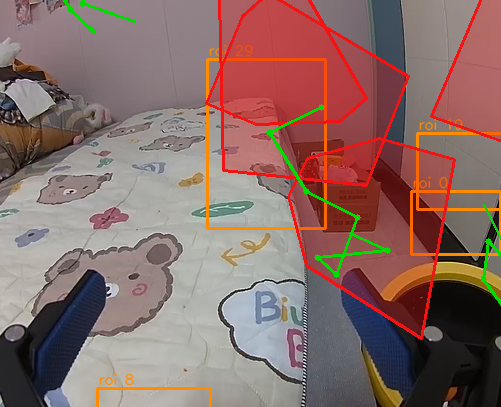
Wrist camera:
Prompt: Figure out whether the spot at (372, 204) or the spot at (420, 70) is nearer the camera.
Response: spot at (420, 70)

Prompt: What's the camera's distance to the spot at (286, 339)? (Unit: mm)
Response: 272

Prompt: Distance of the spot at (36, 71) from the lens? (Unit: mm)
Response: 1220

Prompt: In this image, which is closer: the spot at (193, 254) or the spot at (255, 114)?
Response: spot at (193, 254)

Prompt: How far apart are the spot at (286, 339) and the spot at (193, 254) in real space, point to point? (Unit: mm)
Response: 189

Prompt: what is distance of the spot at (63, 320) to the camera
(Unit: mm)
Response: 68

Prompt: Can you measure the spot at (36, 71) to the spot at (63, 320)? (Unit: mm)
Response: 1817

